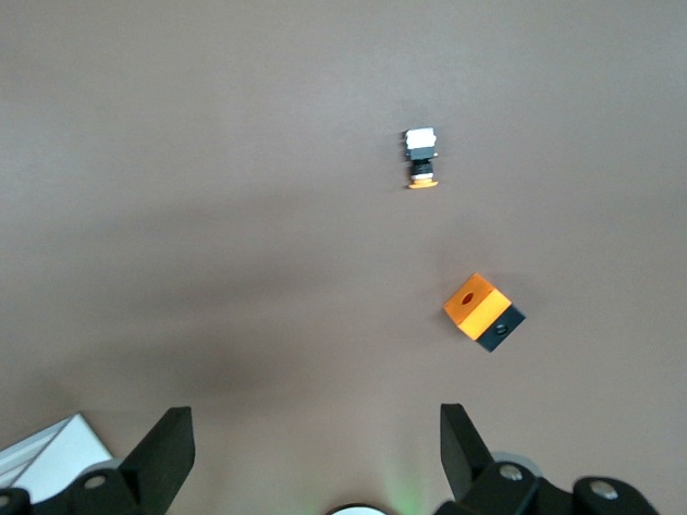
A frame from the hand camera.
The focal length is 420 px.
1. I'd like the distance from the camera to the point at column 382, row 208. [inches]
Somewhere near 23.4 inches.
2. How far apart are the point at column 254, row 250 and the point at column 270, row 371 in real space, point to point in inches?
Best guess: 7.6 inches.
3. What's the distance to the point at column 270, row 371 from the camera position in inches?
Depth: 25.5 inches.
